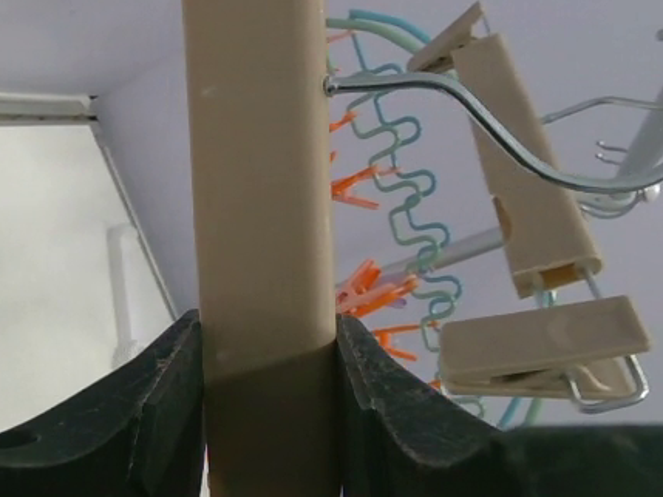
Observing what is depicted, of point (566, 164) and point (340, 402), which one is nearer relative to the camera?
point (340, 402)

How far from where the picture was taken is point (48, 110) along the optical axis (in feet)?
2.43

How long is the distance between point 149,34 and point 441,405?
28.26 inches

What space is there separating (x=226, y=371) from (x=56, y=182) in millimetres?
667

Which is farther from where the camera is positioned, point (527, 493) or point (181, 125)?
point (181, 125)

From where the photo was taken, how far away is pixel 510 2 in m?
0.75

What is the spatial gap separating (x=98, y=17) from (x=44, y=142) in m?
0.19

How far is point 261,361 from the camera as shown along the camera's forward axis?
0.401 feet

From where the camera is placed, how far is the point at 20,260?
1.999 ft

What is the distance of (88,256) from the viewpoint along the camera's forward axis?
0.72m

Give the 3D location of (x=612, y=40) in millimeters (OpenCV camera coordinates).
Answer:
(335, -248, 740)

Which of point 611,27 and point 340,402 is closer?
point 340,402

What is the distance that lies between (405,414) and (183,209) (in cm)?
83.9

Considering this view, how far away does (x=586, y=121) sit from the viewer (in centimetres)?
76.5

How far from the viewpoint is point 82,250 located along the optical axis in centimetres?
70.7

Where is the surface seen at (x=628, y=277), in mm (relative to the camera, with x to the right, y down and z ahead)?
(380, 37, 794)

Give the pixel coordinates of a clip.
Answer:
(544, 344)

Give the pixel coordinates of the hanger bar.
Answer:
(254, 107)

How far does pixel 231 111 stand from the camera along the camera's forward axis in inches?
4.65
